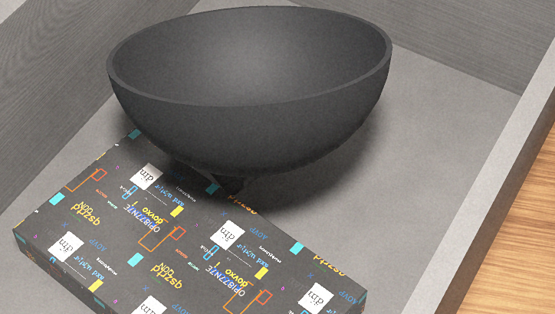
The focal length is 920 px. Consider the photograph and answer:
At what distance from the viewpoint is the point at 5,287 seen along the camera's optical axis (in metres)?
0.494

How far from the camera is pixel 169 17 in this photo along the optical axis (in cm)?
60.4

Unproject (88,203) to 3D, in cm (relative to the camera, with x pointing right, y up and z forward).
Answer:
(-10.3, -2.5, 50.0)

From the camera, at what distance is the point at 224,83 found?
522 millimetres

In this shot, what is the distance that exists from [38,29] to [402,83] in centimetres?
23.3

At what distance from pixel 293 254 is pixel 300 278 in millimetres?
15

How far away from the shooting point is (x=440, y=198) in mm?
534

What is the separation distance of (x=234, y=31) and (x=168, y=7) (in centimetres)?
8.9

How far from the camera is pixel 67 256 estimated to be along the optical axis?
47.9 centimetres

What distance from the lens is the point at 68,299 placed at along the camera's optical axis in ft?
1.607

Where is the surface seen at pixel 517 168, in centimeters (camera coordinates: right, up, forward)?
(11.4, -0.5, 43.6)

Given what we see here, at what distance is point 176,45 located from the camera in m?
0.512

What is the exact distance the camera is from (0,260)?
0.504 m

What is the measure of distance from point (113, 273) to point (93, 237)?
25 mm
